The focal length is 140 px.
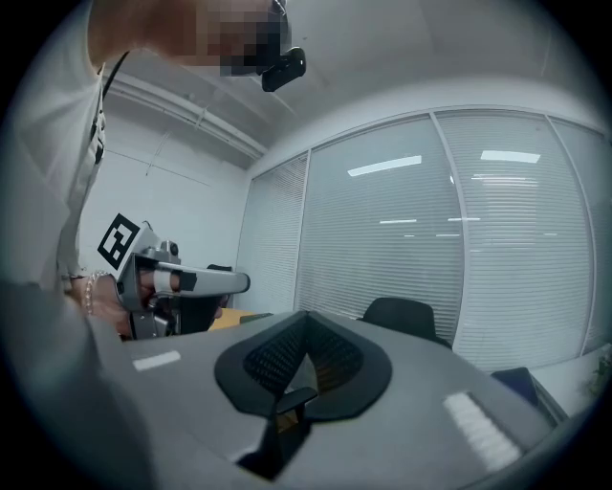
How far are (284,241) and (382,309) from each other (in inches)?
36.85

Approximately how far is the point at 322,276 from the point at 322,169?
0.88 meters

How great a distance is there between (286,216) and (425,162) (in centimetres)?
115.1

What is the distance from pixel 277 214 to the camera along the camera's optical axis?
1.42 metres

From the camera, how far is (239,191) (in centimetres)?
202.3

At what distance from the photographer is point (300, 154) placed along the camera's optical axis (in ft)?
4.48

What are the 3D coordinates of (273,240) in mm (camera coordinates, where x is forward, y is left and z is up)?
(1376, 315, -2)

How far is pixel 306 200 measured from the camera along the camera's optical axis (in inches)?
47.77

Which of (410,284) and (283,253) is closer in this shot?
(410,284)

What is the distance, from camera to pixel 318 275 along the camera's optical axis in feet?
3.32

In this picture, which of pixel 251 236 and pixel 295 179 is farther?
pixel 251 236

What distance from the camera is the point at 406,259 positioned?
0.68 metres

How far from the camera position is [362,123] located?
95.4cm

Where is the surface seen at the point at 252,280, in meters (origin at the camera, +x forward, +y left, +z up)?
(1.492, 0.585, -0.441)

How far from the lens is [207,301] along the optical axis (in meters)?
0.14

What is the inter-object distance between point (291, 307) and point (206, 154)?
2278mm

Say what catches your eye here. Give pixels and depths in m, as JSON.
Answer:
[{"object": "chair", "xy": [406, 316], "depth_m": 0.530}]

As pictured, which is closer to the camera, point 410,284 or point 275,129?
point 410,284
